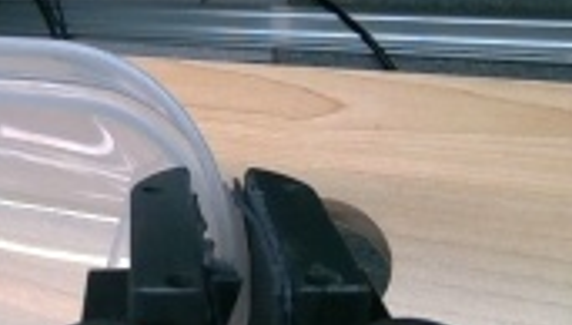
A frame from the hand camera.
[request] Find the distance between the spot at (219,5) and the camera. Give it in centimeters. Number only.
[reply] 127.6
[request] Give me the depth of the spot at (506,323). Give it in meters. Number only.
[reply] 0.228
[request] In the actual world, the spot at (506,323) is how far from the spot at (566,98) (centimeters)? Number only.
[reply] 8.9
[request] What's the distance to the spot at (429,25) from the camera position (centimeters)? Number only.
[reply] 118.0
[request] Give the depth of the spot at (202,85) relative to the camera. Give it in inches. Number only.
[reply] 11.8
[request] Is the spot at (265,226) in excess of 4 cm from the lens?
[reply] Yes
